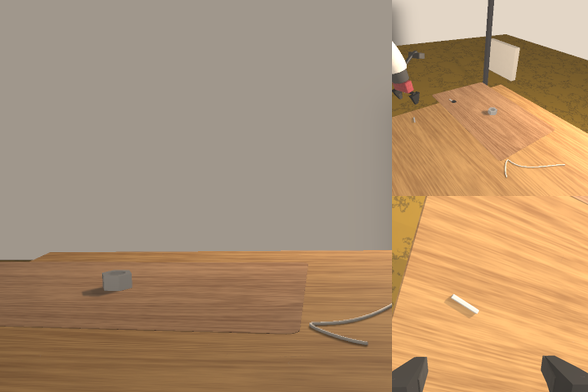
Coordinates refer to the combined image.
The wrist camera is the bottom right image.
Of the surface at 552,321 and the surface at 435,210, which lies nearer to the camera?
The surface at 435,210
Of the surface at 520,249 and the surface at 400,269, which lies nearer to the camera?
The surface at 520,249
Measure the surface at 520,249 to the surface at 585,214, straight line.
87 millimetres
Find the depth of the surface at 585,214.
275 millimetres
Give the depth of the surface at 417,332 relative to the camera.
263 millimetres
How far apart are the surface at 435,210 and the surface at 537,250 in real space, point to point?
125 millimetres
Check whether the distance from the camera to the surface at 537,250 exceeds 200 millimetres.
Yep
